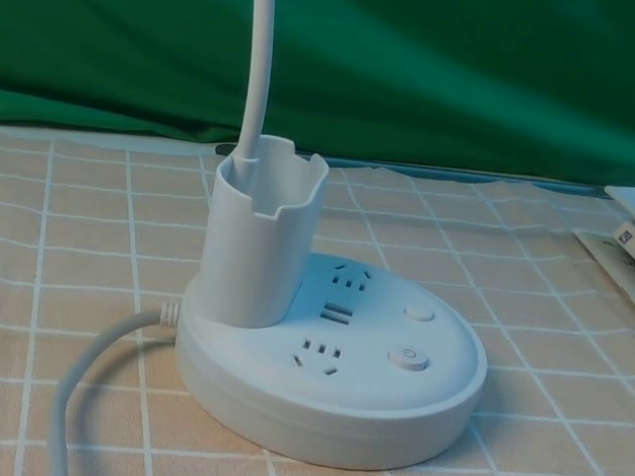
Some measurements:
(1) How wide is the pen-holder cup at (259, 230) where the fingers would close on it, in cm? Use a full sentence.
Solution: The estimated width of the pen-holder cup at (259, 230) is 4.1 cm.
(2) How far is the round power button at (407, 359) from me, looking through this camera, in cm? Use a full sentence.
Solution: Looking through the camera, the round power button at (407, 359) is about 36.5 cm away.
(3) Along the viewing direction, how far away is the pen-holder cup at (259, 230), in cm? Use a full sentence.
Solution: The camera sees the pen-holder cup at (259, 230) at a depth of 34.2 cm.
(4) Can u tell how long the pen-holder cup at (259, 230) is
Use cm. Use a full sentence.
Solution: In the real world, the longest dimension of the pen-holder cup at (259, 230) is about 7.6 cm.
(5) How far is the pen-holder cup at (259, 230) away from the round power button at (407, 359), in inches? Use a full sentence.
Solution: distance from the pen-holder cup at (259, 230) to the round power button at (407, 359) is roughly 3.2 in
